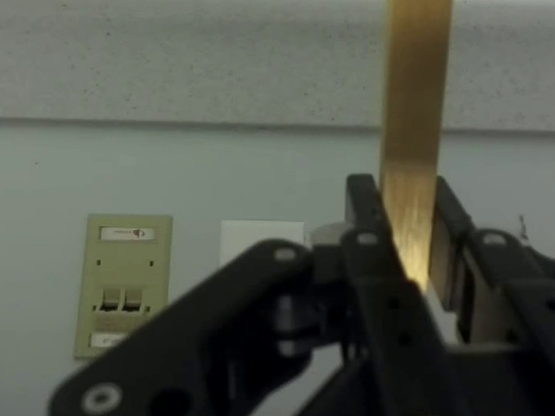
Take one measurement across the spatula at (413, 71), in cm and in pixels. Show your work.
Physical size ≈ 1.3 cm
Endpoints: (385, 70), (445, 73)
Apparent size = √((445 - 385)² + (73 - 70)²) = 60 px
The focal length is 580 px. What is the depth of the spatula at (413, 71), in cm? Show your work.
Distance = focal length × physical size / apparent size = 580 × 1.3 / 60 = 12.6 cm
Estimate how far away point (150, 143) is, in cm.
51.4
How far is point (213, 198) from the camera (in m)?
0.505
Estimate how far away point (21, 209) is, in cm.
50.2
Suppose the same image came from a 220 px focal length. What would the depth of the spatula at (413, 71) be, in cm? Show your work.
Distance = focal length × physical size / apparent size = 220 × 1.3 / 60 = 4.8 cm
